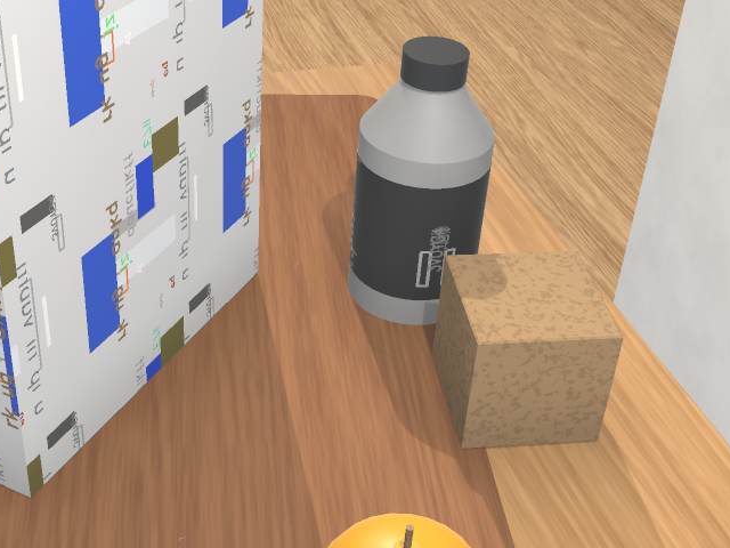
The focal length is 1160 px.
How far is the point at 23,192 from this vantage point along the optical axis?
15.49 inches

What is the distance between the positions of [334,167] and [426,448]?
0.777ft

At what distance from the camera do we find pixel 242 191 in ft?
1.79

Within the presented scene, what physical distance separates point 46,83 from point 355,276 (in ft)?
0.72

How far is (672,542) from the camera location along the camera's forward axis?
463mm

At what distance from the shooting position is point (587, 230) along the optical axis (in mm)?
1786

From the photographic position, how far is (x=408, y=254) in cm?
54.2

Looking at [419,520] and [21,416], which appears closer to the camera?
[419,520]

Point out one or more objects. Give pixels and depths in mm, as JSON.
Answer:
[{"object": "bottle", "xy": [418, 183], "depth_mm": 520}, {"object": "box", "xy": [524, 348], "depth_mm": 469}]

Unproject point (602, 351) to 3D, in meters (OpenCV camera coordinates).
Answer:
(0.098, 0.032, 0.476)

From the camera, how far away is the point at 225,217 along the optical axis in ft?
1.77

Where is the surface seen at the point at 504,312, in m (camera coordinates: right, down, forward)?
(0.058, 0.016, 0.481)

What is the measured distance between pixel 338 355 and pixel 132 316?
0.338 feet

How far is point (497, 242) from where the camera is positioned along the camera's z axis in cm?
63.2

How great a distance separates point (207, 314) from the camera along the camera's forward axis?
0.55 m

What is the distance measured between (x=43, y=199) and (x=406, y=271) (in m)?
0.20
